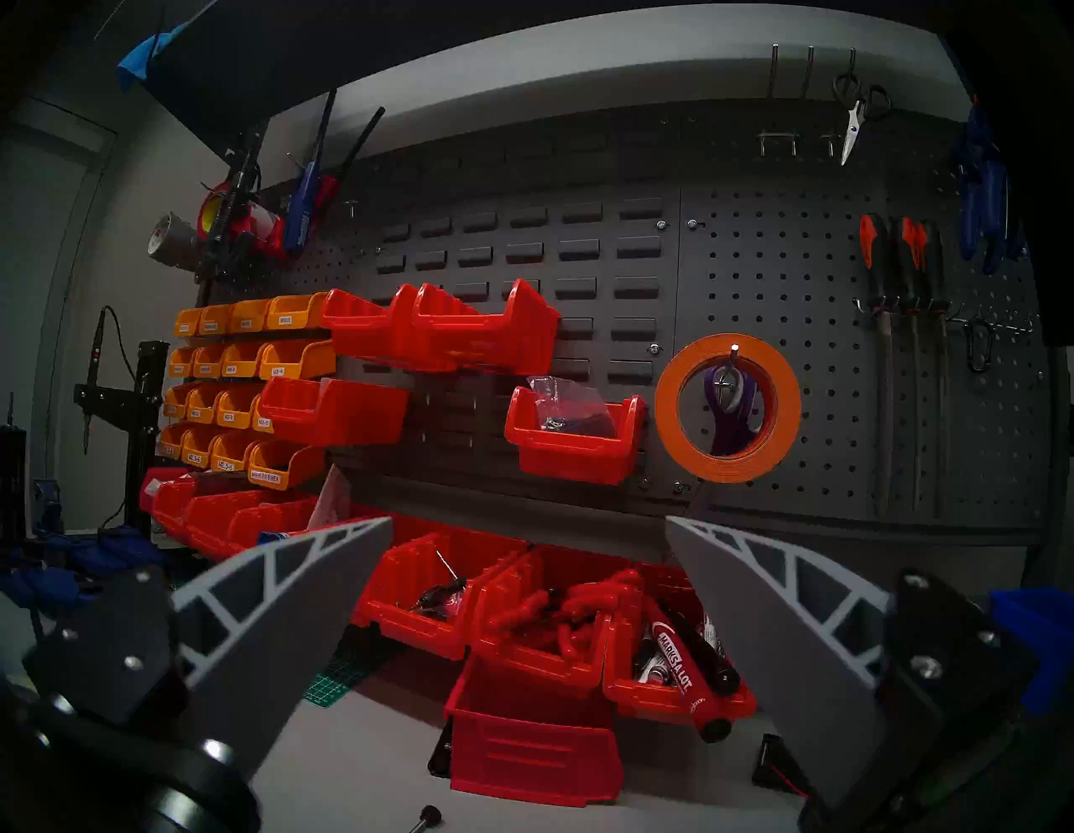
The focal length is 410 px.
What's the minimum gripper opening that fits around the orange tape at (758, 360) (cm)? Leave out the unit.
10.9
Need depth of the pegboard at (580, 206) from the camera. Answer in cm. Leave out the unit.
50.4
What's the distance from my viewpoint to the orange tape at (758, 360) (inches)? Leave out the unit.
11.8
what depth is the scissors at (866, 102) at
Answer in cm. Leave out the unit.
29.7
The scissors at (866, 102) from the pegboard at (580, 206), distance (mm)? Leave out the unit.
335
